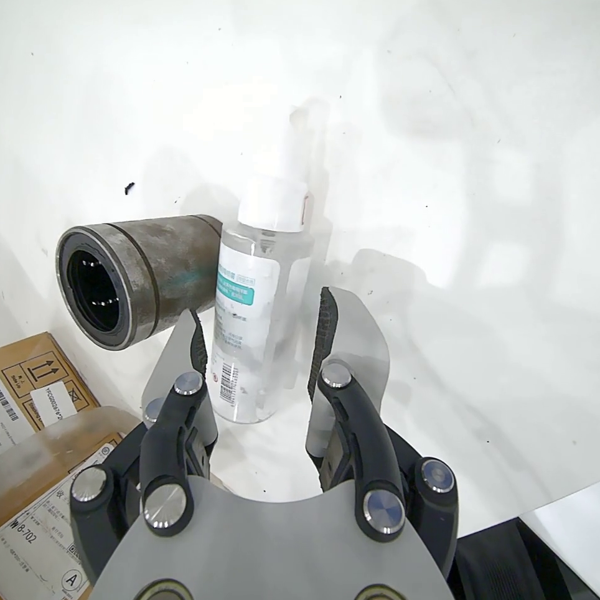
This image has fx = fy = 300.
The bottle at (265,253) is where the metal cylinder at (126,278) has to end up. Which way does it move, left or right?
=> Right
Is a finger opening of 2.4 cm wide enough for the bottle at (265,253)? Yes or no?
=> No
